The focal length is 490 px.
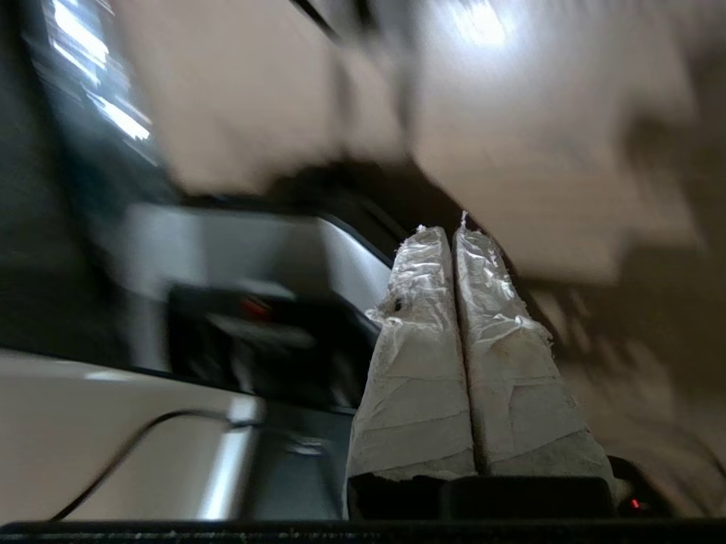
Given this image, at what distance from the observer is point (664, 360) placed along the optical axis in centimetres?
69.5

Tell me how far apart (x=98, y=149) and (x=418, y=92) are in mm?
561

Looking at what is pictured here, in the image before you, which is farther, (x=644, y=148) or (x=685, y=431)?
(x=685, y=431)

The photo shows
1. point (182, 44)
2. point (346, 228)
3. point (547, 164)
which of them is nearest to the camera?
point (346, 228)

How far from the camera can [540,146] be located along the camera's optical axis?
24.50 inches

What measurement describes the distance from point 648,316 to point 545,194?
23.6cm

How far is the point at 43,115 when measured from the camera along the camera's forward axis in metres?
0.775

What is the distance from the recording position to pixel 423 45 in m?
0.628

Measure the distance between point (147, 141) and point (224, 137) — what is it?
147 millimetres

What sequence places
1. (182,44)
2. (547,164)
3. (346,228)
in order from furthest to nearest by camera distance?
(182,44) → (547,164) → (346,228)

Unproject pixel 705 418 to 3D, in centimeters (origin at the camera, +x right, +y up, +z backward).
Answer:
(53.3, -22.9, -71.6)

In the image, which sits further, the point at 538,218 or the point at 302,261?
the point at 538,218

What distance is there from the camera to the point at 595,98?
574 millimetres

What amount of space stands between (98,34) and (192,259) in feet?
1.511

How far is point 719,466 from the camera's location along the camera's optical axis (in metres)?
0.749

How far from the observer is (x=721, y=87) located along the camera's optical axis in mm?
517

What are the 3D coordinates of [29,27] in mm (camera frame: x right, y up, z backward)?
(-472, 348, -743)

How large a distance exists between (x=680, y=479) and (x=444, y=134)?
0.718 m

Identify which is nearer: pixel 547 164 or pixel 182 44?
pixel 547 164

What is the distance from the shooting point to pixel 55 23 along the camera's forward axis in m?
0.771

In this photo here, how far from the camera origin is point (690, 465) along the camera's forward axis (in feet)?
2.553

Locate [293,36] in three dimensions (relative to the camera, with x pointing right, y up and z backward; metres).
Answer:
(-0.096, 0.327, -0.694)

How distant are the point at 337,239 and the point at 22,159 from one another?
1.791 feet
